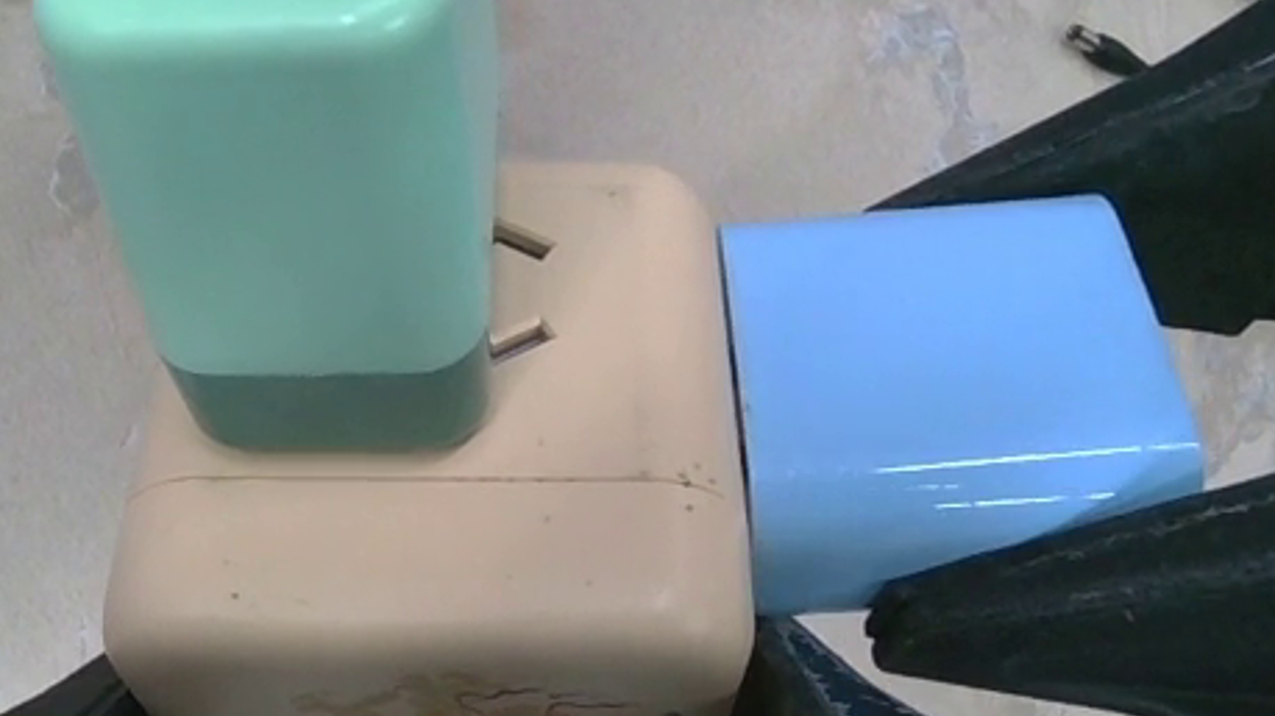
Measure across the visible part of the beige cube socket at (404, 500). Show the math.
Physical size ≈ 5.3 cm
Endpoints: (132, 500), (744, 500)
Apparent size = 744 − 132 = 612 px
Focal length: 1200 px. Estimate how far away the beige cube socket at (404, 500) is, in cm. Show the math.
Distance from the camera = focal length × physical size ÷ apparent size = 1200 × 5.3 ÷ 612 = 10.4 cm
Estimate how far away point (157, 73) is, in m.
0.069
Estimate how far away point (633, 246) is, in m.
0.118
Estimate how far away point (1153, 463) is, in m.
0.108
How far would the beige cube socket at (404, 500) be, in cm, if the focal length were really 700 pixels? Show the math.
Distance from the camera = focal length × physical size ÷ apparent size = 700 × 5.3 ÷ 612 = 6.1 cm
